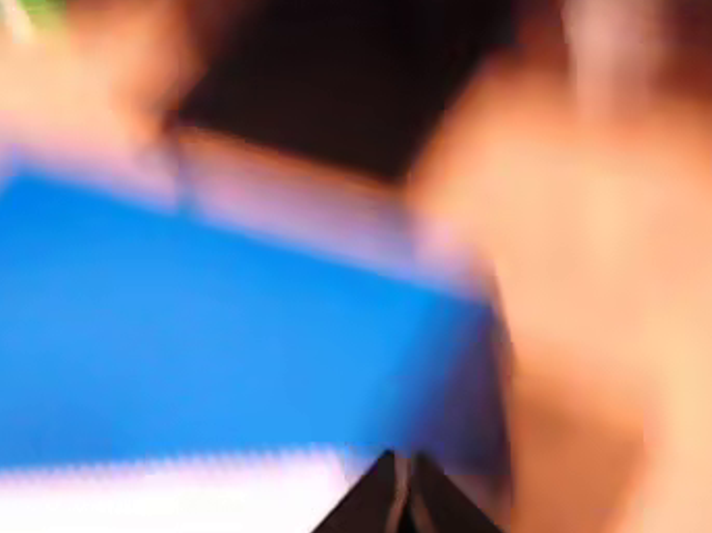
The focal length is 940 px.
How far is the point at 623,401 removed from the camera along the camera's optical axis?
34.5cm

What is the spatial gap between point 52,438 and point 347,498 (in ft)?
0.52

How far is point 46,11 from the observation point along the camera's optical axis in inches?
24.36

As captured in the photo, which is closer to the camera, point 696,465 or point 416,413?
point 416,413

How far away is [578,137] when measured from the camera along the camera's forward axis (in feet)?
1.44

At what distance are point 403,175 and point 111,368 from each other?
0.719 ft

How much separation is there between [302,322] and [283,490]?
4.9 cm

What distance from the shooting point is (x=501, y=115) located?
459mm

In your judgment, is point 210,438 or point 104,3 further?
point 104,3

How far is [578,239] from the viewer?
0.40 meters

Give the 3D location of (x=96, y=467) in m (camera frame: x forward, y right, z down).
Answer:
(0.240, -0.065, 0.051)

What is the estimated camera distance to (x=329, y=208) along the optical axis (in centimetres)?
44.8

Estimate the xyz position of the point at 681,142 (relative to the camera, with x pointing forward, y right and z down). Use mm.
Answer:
(420, 146, -56)

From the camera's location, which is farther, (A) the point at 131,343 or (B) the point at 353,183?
(B) the point at 353,183

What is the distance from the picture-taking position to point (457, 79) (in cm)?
47.9

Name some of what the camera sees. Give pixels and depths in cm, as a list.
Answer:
- shoebox (131, 341): 26.5 cm

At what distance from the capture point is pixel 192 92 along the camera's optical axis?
530 mm

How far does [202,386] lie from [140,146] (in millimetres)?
296
